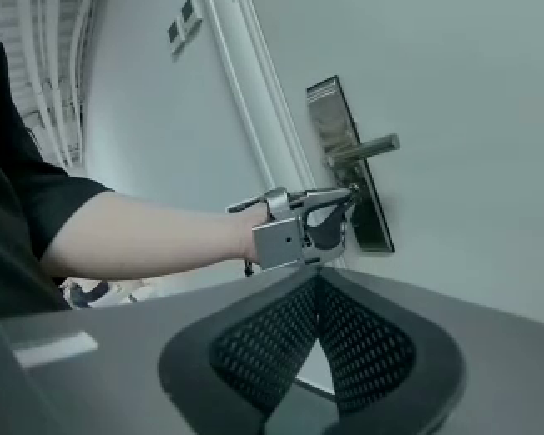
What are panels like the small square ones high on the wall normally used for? They look like wall switches, which are normally used to turn lights or other electrical devices on and off.
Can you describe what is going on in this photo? A person in a dark short-sleeved top is reaching toward a pale door, with a metal gripper-like device at their hand near the door's handle plate. In the foreground are the dark, perforated fingers of the gripper carrying the camera. Wall switches and a ceiling with exposed pipes or beams are visible in the background.
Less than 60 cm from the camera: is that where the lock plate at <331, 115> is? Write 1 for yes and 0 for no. 1
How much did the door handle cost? The photo can't tell that.
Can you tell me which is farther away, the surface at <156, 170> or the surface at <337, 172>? the surface at <156, 170>
